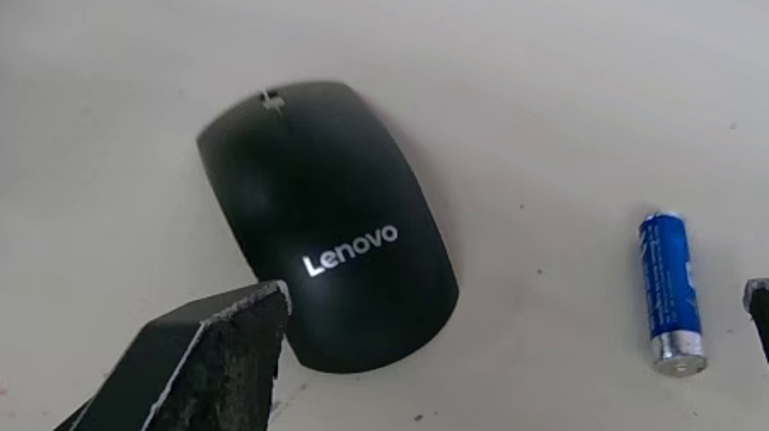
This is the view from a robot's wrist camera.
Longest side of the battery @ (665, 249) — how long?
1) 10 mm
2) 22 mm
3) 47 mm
3)
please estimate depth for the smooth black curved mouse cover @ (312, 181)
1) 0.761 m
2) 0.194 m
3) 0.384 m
2)
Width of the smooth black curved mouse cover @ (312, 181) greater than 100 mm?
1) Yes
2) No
2)
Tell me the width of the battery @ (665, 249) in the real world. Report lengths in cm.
1.2 cm
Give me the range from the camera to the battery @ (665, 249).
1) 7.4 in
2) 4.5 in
1)
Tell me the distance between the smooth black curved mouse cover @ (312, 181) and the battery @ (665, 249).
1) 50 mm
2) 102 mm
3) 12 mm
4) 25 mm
2)
